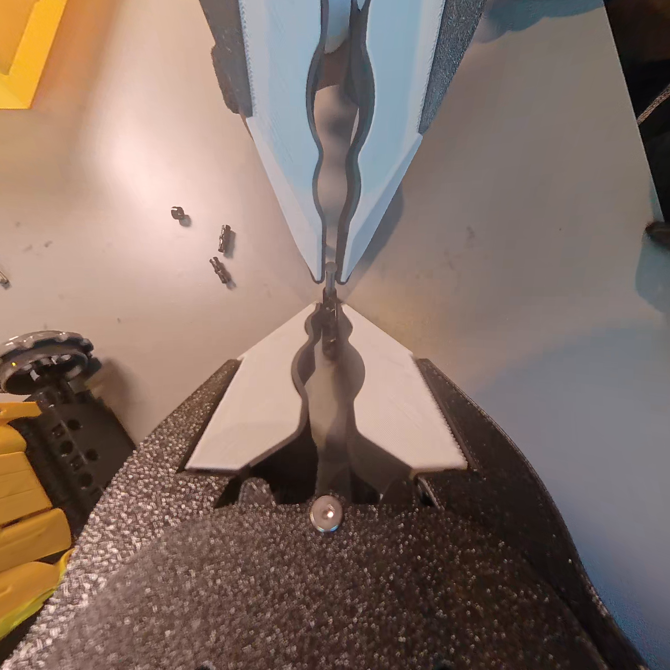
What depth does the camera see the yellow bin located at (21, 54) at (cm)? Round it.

Approx. 19 centimetres

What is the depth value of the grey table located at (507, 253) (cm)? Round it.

Approx. 16 centimetres

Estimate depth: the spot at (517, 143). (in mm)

Approx. 171 millimetres

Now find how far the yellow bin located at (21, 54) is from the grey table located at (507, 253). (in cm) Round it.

Approx. 34 centimetres

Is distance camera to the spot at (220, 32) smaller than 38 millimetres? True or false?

False

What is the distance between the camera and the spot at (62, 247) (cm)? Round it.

Approx. 17 centimetres

